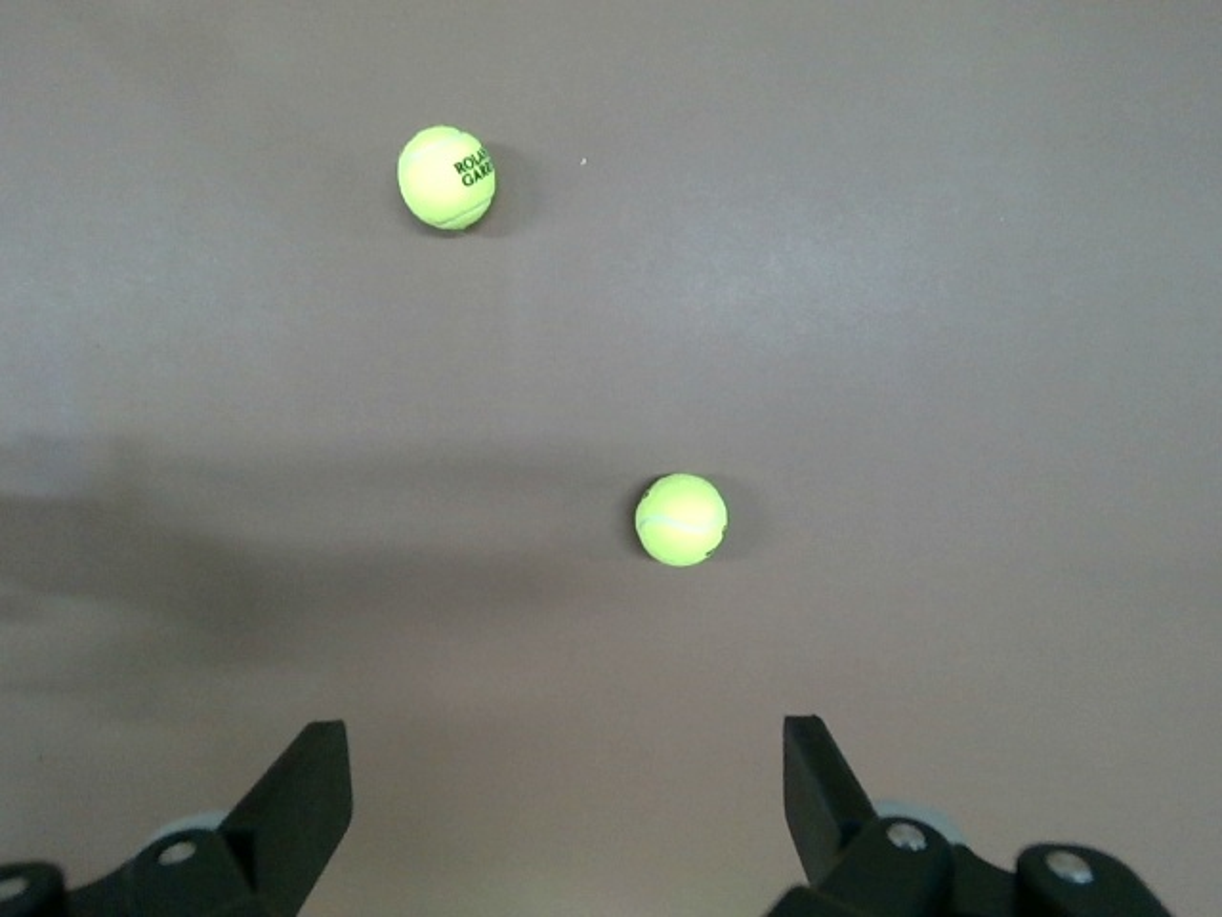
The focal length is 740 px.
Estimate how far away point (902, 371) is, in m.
0.565
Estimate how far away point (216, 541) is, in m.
0.605
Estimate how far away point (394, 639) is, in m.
0.612
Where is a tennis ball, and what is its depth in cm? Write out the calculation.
Location: (447, 176)
Opposite edges: (412, 212), (479, 144)
Apparent span = sqrt((479 - 412)^2 + (212 - 144)^2) = 95 px
Physical span ≈ 6.6 cm
Depth = focal length * physical span / apparent span = 740 * 6.6 / 95 = 51.4 cm
